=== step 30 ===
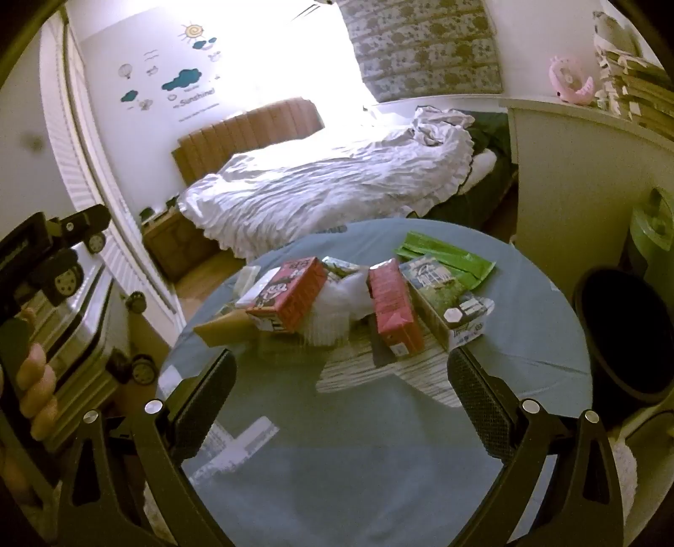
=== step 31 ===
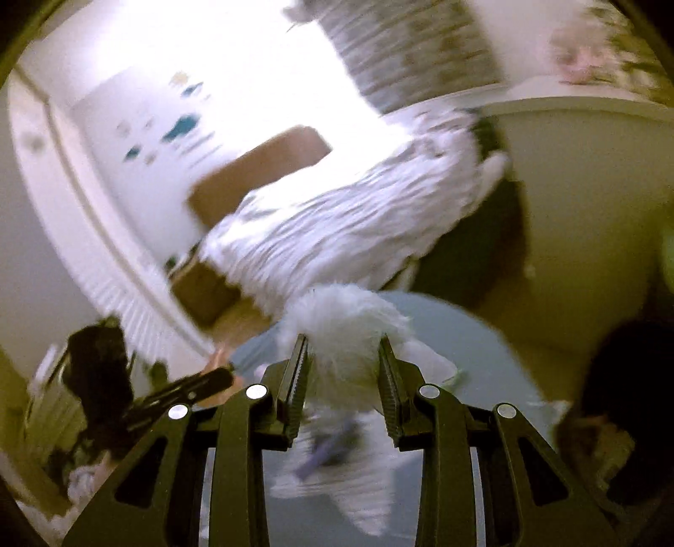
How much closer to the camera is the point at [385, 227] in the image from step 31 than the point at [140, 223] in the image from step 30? 1.074m
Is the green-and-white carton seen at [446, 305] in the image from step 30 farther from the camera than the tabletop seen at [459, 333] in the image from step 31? no
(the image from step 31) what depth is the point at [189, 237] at approximately 2.186m
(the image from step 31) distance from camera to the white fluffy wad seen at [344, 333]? approximately 0.113m
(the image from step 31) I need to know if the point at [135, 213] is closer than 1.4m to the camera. no
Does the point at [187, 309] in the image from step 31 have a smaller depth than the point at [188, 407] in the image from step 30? no
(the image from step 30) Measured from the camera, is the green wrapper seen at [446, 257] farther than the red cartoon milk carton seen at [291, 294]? yes
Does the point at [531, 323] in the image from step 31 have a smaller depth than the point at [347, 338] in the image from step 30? no
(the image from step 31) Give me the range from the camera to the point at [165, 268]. approximately 2.108m
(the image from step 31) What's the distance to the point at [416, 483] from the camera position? approximately 0.185m
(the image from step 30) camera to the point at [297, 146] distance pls approximately 2.092m
